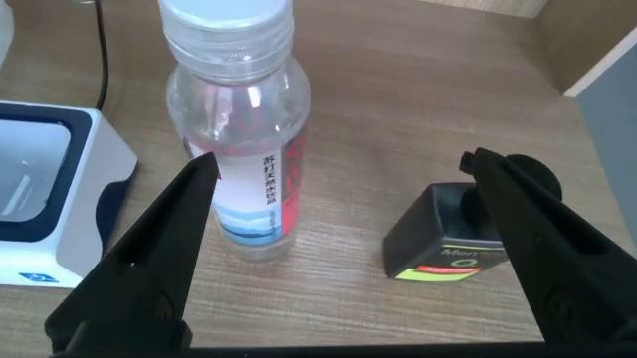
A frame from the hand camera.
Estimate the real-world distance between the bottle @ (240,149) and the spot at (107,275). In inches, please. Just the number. 2.3
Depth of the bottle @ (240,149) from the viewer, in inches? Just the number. 4.5
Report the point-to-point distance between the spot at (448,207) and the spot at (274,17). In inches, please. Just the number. 5.3
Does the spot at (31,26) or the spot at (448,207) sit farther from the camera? spot at (31,26)
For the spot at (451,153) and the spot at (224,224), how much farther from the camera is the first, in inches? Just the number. 5.4
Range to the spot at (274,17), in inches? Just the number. 3.4
